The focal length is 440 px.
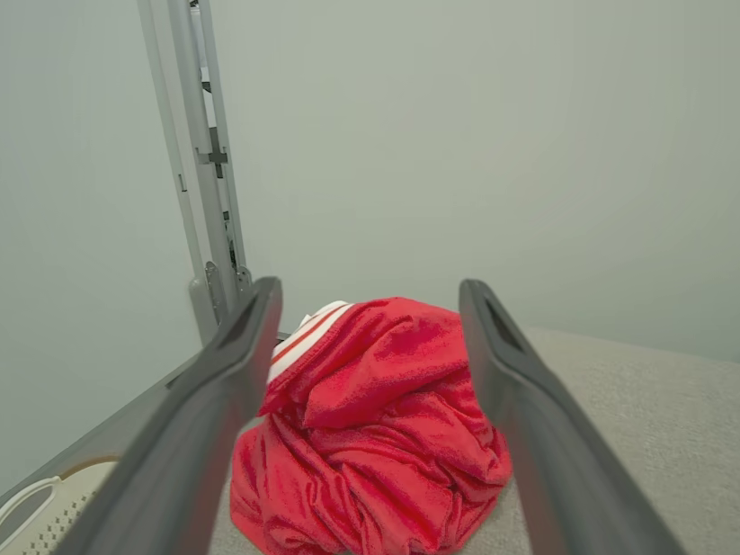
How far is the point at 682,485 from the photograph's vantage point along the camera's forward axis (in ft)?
0.97

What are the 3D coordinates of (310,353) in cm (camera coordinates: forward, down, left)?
(30.2, 5.2, 4.1)

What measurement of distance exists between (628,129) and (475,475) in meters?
0.59

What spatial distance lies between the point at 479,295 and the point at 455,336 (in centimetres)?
23.2

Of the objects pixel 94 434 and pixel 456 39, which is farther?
pixel 94 434

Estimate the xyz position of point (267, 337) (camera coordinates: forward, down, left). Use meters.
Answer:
(0.091, 0.013, 0.021)

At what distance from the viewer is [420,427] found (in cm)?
28.2

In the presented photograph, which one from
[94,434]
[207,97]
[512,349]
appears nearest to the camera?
[512,349]

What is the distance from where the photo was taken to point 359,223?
0.87m

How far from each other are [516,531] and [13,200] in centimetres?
72.1

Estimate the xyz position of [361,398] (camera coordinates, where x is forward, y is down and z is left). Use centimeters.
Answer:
(28.7, 7.9, 0.6)

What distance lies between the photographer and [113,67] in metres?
0.69

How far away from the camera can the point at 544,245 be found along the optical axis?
29.45 inches

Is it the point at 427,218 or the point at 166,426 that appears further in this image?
the point at 427,218

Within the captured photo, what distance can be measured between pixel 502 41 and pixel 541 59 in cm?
6.5

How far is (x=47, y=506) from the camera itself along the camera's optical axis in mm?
594

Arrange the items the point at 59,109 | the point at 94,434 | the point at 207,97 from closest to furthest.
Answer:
the point at 59,109
the point at 94,434
the point at 207,97

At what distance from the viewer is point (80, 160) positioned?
0.66 meters

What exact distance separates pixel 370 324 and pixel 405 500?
11.1 cm

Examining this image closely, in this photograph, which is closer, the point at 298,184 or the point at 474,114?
the point at 474,114

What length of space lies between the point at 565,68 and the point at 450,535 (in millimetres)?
640

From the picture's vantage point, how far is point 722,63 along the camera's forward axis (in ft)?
1.86

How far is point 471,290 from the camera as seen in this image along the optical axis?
0.336 ft
